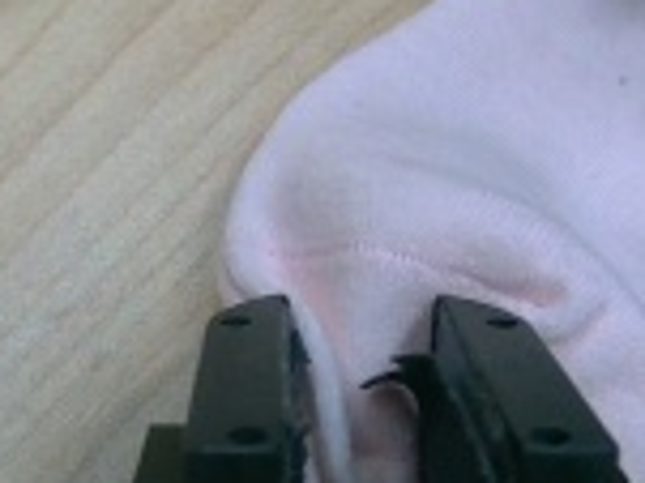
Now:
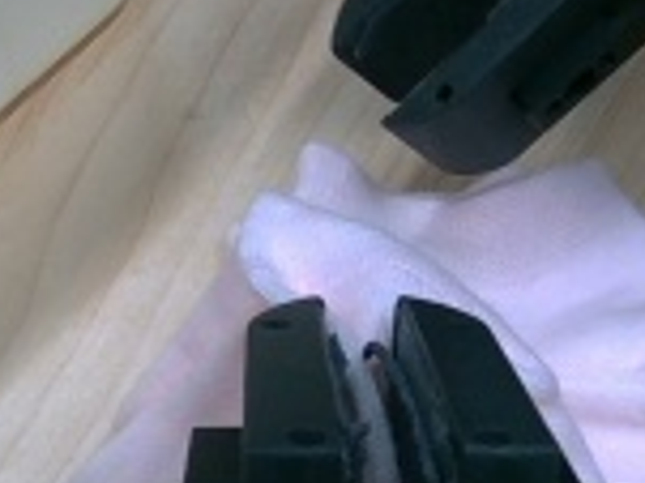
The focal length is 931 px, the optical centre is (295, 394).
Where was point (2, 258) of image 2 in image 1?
out of view
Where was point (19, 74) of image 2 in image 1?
out of view
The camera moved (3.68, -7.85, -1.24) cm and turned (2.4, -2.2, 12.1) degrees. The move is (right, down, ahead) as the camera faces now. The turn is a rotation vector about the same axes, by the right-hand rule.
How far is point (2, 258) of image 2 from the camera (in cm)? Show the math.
In image 1: out of view, so can't triangulate
Depth by eye ≈ 18.0 cm
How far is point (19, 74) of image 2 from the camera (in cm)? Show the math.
In image 1: out of view, so can't triangulate
Depth by eye ≈ 18.9 cm
